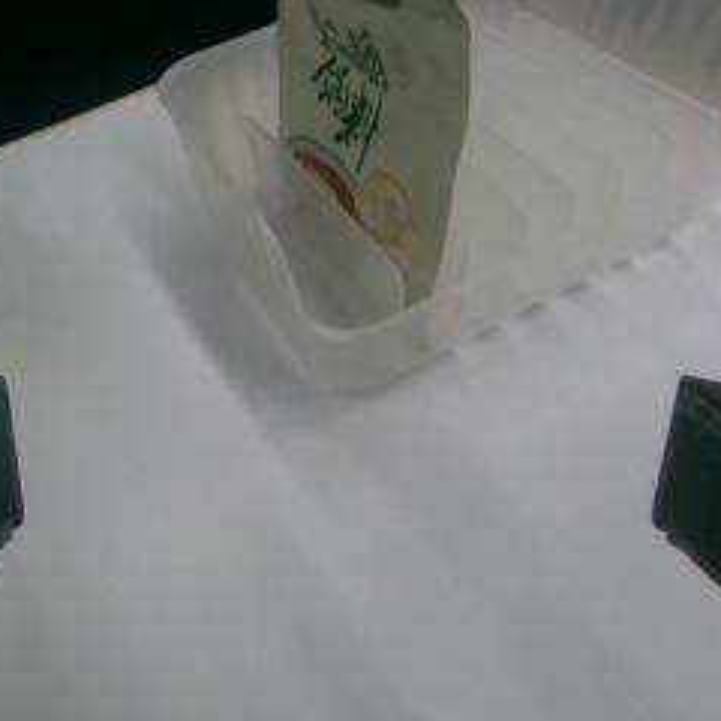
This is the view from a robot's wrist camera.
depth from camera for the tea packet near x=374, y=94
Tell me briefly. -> Approximately 0.230 meters.
